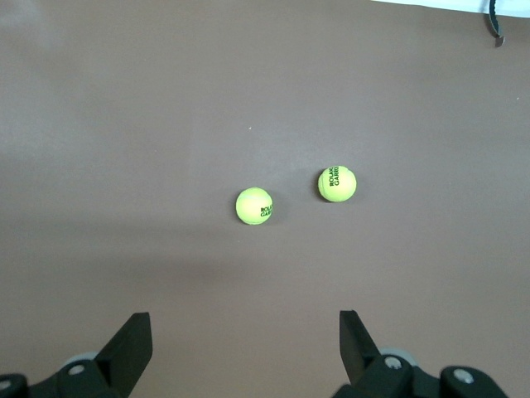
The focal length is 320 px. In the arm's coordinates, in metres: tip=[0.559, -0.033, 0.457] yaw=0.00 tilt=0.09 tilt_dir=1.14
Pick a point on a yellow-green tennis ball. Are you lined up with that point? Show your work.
Yellow-green tennis ball: pixel (254, 202)
Going straight down, the gripper lands at: (249, 225)
Error right in the picture: about 0.009 m
Error up in the picture: about 0.044 m
Picture right, in the arm's axes = (cos(yaw), sin(yaw)) = (cos(0.00), sin(0.00)) = (1.000, 0.000)
Picture up, in the arm's axes = (-sin(yaw), cos(yaw)) = (0.000, 1.000)
Move = error right * picture right + error up * picture up = 0.009 * (1.000, 0.000) + 0.044 * (0.000, 1.000) = (0.009, 0.044) m
Goal = tip + move = (0.559, -0.033) + (0.009, 0.044) = (0.568, 0.011) m
Distance to move = sqrt(0.009^2 + 0.044^2) = 0.045 m
Lined up (within 0.02 m)? 0.045 >= 0.02, so no
